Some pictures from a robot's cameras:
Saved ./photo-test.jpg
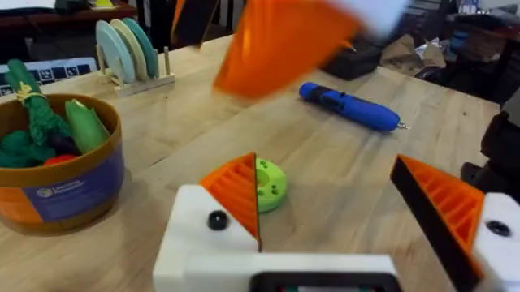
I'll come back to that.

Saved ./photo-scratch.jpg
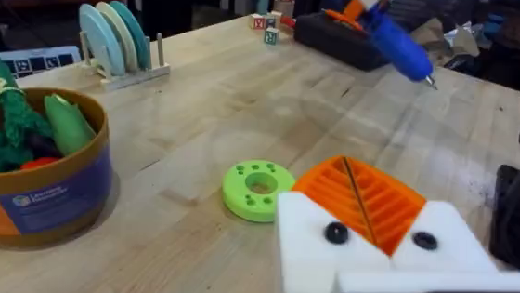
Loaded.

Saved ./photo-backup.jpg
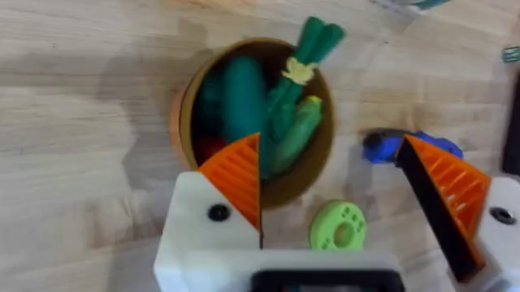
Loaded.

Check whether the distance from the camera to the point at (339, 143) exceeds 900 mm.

No

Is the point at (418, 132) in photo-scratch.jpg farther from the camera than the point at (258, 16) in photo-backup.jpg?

Yes

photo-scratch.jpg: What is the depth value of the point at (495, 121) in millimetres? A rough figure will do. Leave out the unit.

642

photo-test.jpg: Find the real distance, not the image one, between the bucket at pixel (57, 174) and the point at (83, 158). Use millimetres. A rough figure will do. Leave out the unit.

24

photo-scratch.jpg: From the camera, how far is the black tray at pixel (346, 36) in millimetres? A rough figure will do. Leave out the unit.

775

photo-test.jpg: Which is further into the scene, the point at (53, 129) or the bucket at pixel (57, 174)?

point at (53, 129)

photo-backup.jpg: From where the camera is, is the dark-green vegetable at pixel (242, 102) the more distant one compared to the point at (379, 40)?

No

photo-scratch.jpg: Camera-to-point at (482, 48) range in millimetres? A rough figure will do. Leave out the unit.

1786

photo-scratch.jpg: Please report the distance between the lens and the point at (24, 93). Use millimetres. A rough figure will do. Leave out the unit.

332

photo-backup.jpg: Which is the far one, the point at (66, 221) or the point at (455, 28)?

point at (455, 28)

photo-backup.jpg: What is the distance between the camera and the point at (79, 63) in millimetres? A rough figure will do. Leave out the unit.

263

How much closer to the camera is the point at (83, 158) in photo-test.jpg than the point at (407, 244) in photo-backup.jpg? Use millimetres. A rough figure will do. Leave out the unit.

225

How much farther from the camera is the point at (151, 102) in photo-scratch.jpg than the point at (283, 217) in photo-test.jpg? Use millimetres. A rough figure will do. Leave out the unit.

175

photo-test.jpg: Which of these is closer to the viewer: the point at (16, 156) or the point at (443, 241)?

point at (443, 241)

